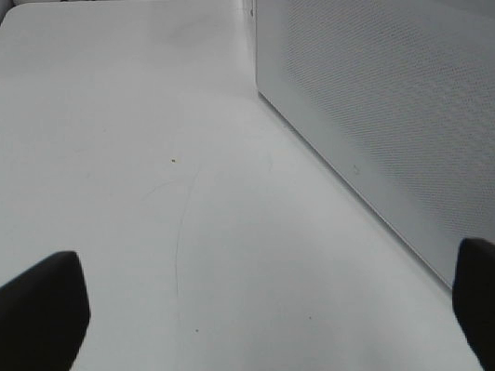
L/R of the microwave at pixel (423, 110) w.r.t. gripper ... Right.
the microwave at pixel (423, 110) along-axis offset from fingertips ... 21.0 cm.
